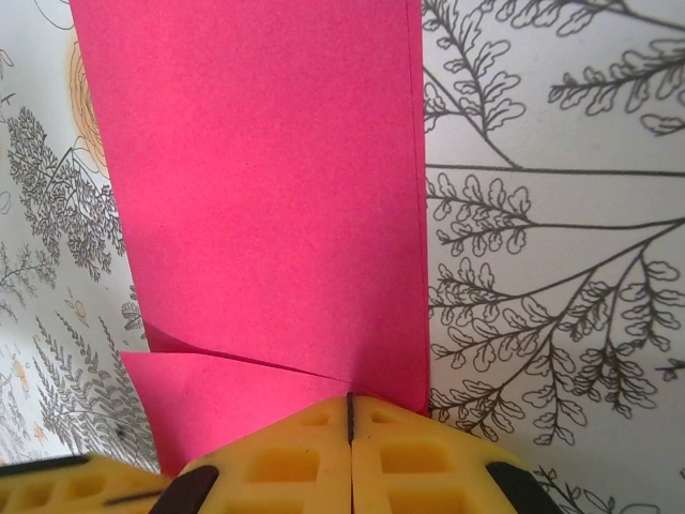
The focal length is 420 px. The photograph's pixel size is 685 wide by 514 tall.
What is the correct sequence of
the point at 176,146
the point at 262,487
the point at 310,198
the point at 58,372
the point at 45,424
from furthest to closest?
the point at 45,424 → the point at 58,372 → the point at 176,146 → the point at 310,198 → the point at 262,487

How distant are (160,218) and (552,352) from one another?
103 mm

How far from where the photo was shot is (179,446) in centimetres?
15.0

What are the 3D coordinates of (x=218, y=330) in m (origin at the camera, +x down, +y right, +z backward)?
(0.020, -0.035, -0.116)

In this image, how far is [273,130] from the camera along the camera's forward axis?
0.085 m

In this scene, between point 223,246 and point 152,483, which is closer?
point 223,246

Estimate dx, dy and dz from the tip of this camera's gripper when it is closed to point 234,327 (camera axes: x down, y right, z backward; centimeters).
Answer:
(-1.7, -3.1, -1.8)

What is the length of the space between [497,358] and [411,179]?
3.4 centimetres

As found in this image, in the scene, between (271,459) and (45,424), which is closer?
(271,459)

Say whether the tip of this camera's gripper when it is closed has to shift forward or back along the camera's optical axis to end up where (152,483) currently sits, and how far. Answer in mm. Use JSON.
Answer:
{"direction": "forward", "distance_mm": 34}

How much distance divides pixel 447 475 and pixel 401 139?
0.172ft

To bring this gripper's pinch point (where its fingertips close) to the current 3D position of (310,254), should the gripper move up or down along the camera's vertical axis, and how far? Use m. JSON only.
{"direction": "up", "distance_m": 0.036}

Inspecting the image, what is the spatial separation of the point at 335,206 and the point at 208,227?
0.041m

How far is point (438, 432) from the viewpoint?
72mm

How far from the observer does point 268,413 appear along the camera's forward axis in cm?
11.3

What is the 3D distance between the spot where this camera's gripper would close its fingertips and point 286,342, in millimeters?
23

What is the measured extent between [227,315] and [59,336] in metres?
0.132

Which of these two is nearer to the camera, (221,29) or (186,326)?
(221,29)

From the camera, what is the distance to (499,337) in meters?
0.070

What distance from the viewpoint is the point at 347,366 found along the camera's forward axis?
0.091 meters

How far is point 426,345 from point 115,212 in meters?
0.109

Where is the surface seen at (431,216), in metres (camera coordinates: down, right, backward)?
(-0.007, 0.015, -0.071)

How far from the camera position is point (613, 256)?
57 millimetres

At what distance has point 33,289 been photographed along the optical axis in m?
0.196

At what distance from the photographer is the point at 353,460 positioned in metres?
0.063

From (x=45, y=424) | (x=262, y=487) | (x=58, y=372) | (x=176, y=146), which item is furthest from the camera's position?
(x=45, y=424)

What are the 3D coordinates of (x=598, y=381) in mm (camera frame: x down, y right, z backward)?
(19, 38, -63)
